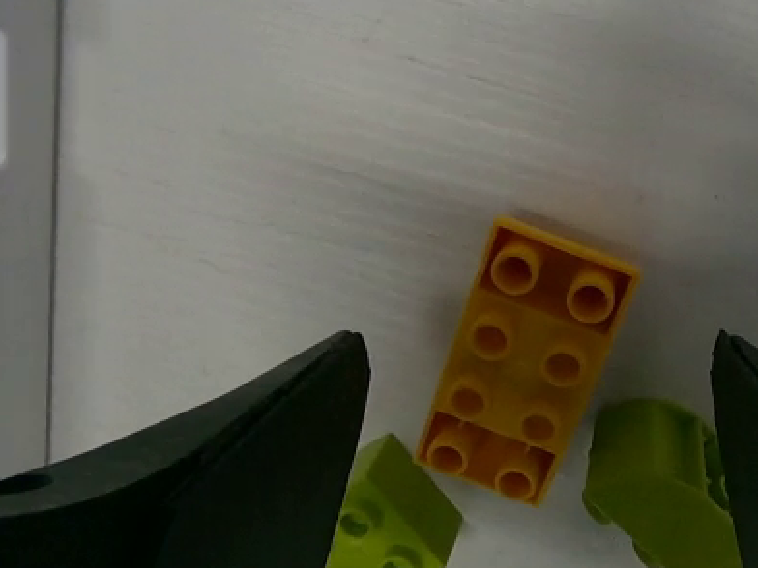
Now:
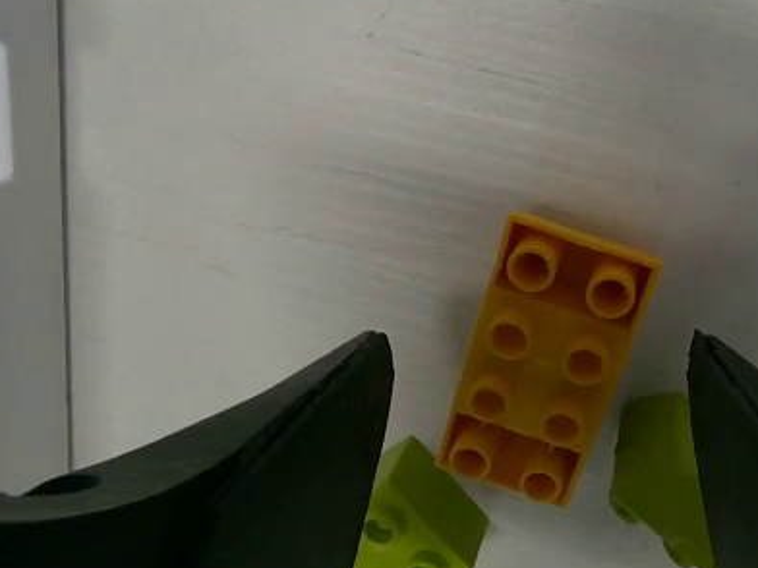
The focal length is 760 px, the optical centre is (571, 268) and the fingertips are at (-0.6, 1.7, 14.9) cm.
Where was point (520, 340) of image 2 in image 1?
[501, 341]
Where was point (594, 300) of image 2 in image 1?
[574, 305]
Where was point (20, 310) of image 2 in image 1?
[8, 295]
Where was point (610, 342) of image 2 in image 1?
[588, 347]
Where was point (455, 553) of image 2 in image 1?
[429, 549]
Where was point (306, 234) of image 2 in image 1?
[294, 231]
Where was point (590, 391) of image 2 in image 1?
[567, 393]
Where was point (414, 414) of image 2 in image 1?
[394, 411]
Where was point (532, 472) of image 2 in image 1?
[508, 471]
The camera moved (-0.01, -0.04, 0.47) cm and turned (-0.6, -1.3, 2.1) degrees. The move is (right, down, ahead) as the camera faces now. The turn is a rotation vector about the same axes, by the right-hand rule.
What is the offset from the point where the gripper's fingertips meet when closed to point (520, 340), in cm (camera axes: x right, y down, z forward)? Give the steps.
Same point in image 1: (501, 341)
Lens distortion: small
With the camera's turn undone = (501, 341) rotated by (0.6, 1.3, -2.1) degrees = (521, 335)
Parallax in y = 335 − 340 = -5 px, too small to triangulate
Estimated depth ≈ 15.3 cm
Right of the camera = (x − centre x) × depth ÷ focal length = (520 − 571) × 15.3 ÷ 760 = -1.0 cm
Down from the camera = (y − centre y) × depth ÷ focal length = (340 − 268) × 15.3 ÷ 760 = 1.4 cm
From the fingertips = (right, down, depth) − fingertips = (-1.0, 1.4, 15.3) − (-0.6, 1.7, 14.9) = (-0.4, -0.3, 0.4) cm
Would the fingertips close on that exact spot? yes
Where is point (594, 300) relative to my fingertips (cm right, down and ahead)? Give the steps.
Same point in image 1: (574, 305)
Lens distortion: small
With the camera's turn undone = (574, 305) rotated by (0.6, 1.3, -2.1) degrees = (592, 297)
Parallax in y = 297 − 300 = -3 px, too small to triangulate
Estimated depth ≈ 14.6 cm
Right of the camera = (x − centre x) × depth ÷ focal length = (594 − 571) × 14.6 ÷ 760 = 0.4 cm
Down from the camera = (y − centre y) × depth ÷ focal length = (300 − 268) × 14.6 ÷ 760 = 0.6 cm
From the fingertips = (right, down, depth) − fingertips = (0.4, 0.6, 14.6) − (-0.6, 1.7, 14.9) = (1.0, -1.1, -0.3) cm
Would the fingertips close on that exact spot? maybe
